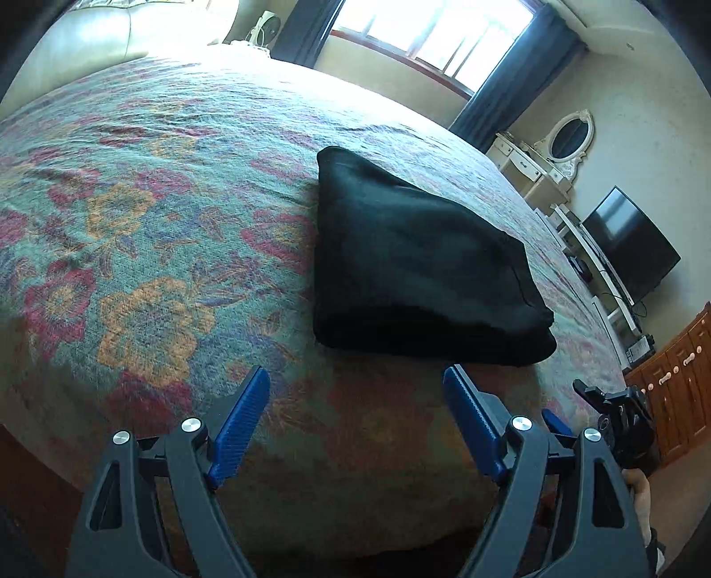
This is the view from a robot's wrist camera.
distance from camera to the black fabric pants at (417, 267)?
0.215 meters.
